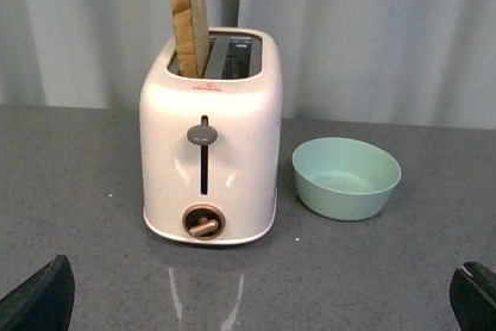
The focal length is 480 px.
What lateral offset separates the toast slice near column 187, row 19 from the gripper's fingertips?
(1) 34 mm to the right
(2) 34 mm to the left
2
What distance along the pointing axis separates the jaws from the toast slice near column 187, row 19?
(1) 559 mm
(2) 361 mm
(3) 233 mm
2
